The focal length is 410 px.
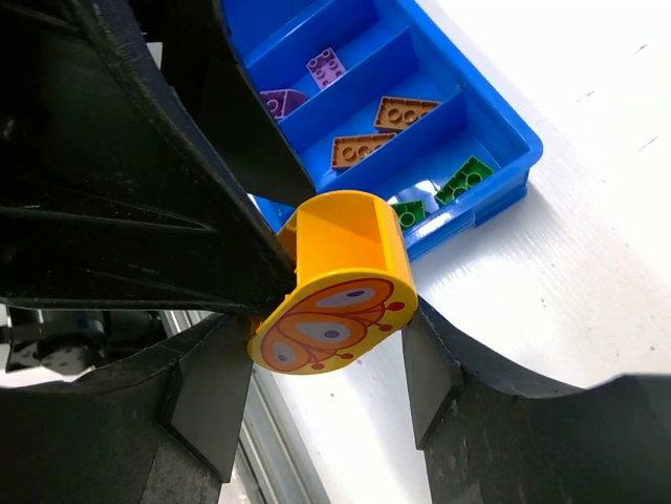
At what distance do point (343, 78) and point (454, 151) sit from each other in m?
0.120

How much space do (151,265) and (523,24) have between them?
419mm

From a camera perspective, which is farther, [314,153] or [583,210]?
[314,153]

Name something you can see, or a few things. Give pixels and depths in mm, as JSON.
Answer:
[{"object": "purple lego", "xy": [325, 67], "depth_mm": 423}]

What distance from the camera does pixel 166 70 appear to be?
0.550ft

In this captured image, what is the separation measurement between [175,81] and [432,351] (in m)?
0.150

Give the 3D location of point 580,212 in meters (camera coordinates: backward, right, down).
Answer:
(-0.333, 0.192, -0.030)

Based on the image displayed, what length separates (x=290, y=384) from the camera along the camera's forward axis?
38.2cm

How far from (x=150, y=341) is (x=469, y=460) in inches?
16.62

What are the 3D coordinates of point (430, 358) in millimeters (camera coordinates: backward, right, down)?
(-96, 20, 25)

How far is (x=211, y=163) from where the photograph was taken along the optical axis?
0.314 feet

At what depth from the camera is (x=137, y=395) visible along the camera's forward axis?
6.4cm

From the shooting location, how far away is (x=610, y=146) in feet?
1.106

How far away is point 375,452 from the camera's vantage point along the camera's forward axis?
1.124ft

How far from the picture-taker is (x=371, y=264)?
10.8 centimetres

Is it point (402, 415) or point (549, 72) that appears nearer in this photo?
point (402, 415)

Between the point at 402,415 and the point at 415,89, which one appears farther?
the point at 415,89

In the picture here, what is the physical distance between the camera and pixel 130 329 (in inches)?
15.78
